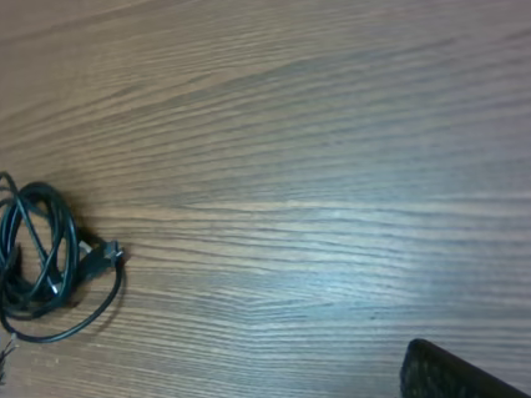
the cooler bluish sheen @ column 312, row 275 L/R:
Right
